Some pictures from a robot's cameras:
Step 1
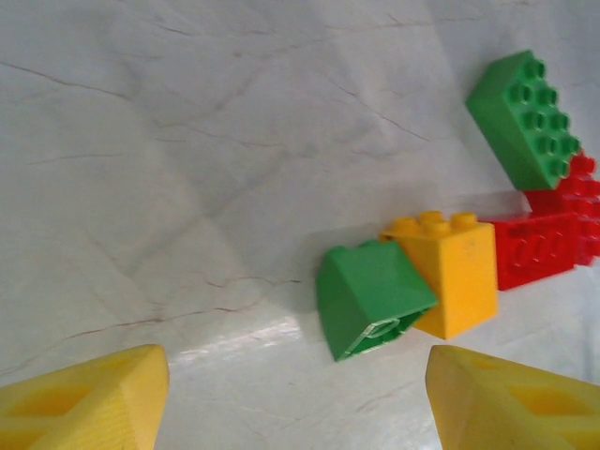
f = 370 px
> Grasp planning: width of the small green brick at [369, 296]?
0.04m
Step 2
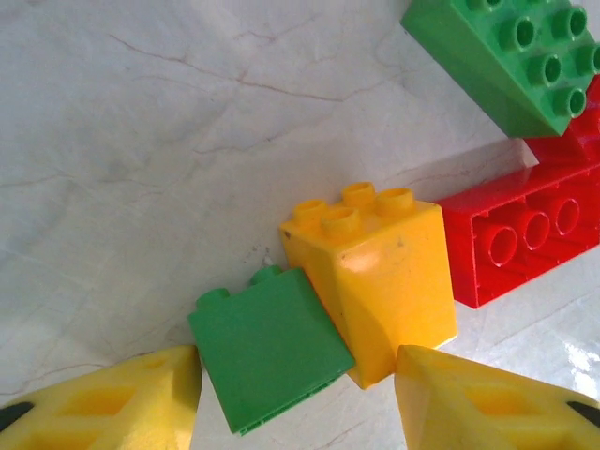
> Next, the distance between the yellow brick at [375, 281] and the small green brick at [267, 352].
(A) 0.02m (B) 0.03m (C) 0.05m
B
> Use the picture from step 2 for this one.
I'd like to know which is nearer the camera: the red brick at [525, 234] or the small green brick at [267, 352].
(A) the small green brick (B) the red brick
A
